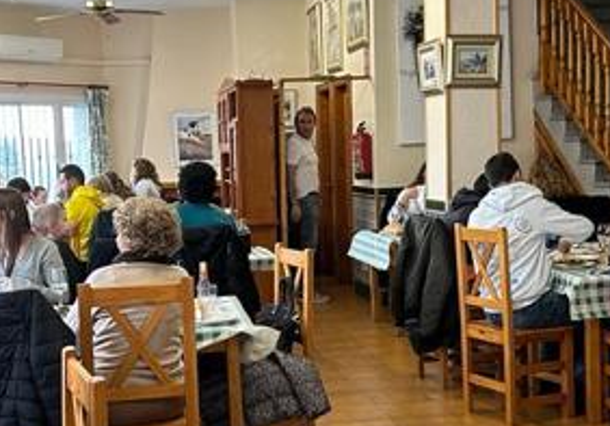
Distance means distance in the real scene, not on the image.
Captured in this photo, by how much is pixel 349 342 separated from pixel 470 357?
1.78m

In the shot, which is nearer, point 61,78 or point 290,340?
point 290,340

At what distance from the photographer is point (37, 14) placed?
12313mm

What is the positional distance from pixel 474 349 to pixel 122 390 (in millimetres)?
2523

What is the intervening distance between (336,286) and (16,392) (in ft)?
22.2

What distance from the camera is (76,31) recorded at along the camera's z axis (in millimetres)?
12558

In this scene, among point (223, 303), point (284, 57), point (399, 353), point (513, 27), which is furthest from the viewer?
point (284, 57)

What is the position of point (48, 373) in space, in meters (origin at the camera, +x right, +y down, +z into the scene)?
(-0.78, 0.49, 2.92)

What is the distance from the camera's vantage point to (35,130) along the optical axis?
12469 millimetres

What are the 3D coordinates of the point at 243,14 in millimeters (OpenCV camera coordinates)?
(-766, -2447, 11958)

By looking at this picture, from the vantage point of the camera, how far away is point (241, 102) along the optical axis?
8242 mm

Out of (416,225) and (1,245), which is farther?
(416,225)

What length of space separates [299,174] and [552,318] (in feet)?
14.0

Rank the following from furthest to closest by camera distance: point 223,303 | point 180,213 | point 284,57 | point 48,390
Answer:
point 284,57
point 180,213
point 223,303
point 48,390

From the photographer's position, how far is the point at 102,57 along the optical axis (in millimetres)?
12795

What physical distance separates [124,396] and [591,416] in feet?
8.53

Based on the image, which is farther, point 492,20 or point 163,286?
point 492,20

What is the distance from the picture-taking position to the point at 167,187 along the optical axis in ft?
37.9

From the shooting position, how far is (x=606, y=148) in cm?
805

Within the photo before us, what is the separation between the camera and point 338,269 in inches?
392

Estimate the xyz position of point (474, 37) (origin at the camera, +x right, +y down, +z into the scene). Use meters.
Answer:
(1.15, -1.19, 6.73)

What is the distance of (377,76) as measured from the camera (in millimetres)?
9036

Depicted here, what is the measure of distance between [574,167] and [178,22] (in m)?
6.14
